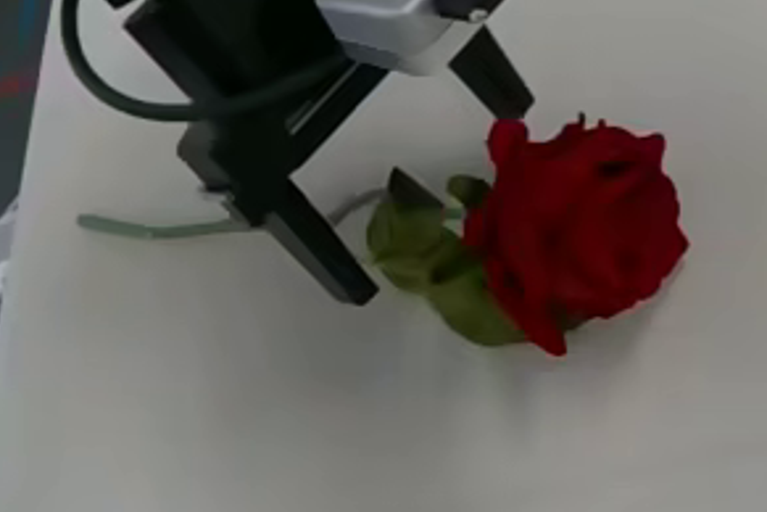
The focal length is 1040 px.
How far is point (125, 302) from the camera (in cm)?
49.1
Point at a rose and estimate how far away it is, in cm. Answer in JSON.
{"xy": [573, 228], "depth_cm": 35.2}
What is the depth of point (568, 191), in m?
0.357
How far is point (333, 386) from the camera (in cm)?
42.3
